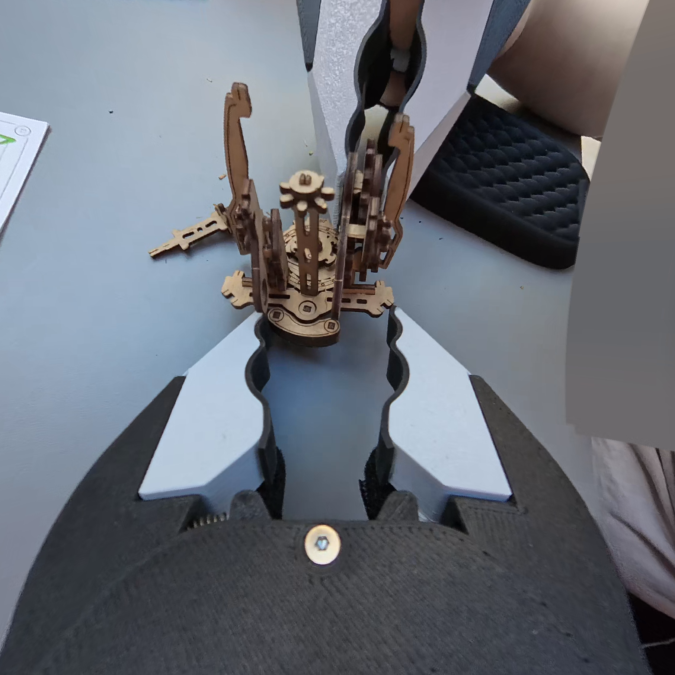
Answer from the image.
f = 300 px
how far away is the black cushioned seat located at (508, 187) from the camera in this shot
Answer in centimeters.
~21.7 centimeters
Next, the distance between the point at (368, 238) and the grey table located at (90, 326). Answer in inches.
~4.9 inches
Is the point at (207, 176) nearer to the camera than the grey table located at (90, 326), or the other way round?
The grey table located at (90, 326)
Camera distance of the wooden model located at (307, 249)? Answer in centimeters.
~11.5 centimeters
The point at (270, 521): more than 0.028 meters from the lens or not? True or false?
True
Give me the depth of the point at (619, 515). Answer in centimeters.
~24.7 centimeters
